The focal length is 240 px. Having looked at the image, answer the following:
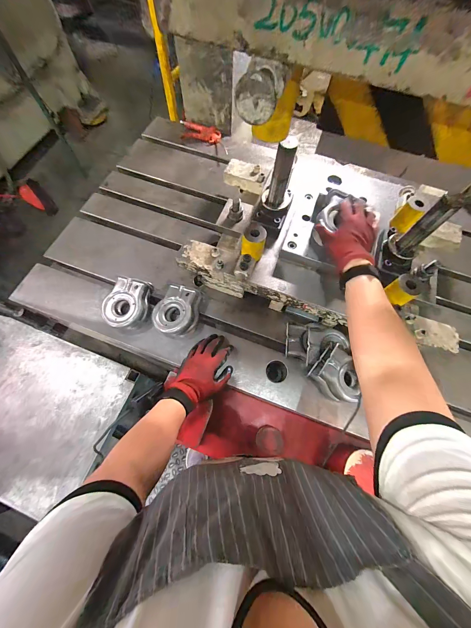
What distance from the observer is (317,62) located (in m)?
0.197

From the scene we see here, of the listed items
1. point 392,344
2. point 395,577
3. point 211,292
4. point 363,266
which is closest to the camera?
point 395,577

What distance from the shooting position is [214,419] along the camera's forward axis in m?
0.575

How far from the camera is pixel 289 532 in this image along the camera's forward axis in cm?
19.8

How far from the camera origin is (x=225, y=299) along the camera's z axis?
2.081ft

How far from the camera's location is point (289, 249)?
0.557m

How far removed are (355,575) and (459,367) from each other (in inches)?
25.67

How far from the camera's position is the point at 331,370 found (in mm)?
528

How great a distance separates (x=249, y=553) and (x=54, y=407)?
0.971 m

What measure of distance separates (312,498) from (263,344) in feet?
1.292

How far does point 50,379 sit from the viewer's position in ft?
3.008

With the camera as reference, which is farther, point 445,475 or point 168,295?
point 168,295

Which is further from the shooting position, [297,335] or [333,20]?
[297,335]

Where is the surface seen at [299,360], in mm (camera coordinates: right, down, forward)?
(152, 111, 576)

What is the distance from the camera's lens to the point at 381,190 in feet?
2.541

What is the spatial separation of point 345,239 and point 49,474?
1.086 m

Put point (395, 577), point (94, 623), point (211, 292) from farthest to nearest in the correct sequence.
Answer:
point (211, 292)
point (395, 577)
point (94, 623)

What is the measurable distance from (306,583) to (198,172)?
963 mm

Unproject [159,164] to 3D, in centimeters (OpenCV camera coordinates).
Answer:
(-26.1, -51.0, 82.3)

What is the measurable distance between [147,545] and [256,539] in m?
0.082

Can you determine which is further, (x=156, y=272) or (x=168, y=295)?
(x=156, y=272)

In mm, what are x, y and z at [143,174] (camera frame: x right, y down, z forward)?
(-306, -463, 803)

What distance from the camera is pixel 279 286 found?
548mm
